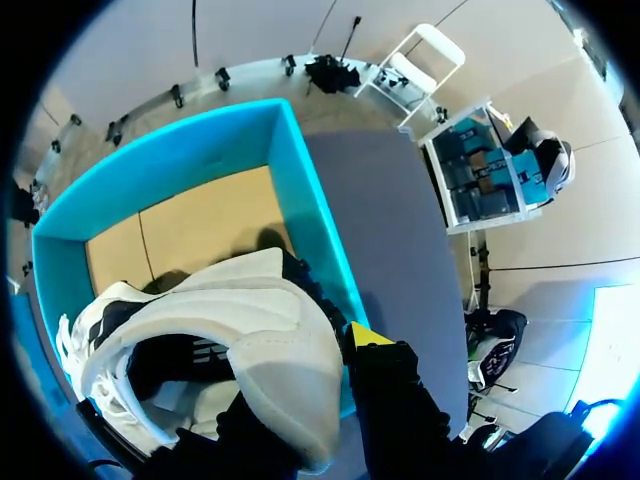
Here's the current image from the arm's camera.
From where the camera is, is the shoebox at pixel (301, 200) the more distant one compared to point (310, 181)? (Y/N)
Y.
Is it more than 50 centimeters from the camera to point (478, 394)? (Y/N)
Y.
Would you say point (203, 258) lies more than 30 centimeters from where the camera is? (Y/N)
N.
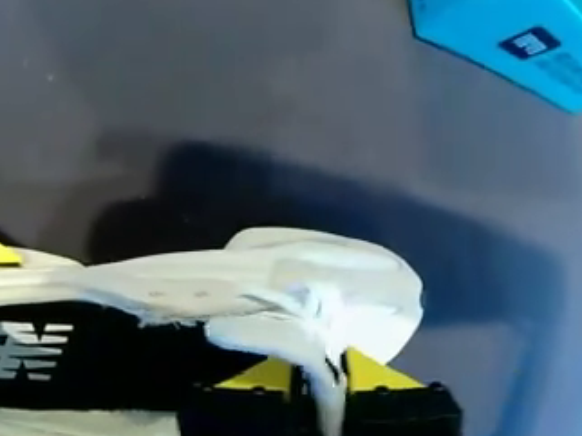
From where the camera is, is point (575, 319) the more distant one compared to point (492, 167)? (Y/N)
Y.
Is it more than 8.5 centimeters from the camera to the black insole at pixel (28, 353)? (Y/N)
Y.
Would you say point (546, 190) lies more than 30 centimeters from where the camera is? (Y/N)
Y.
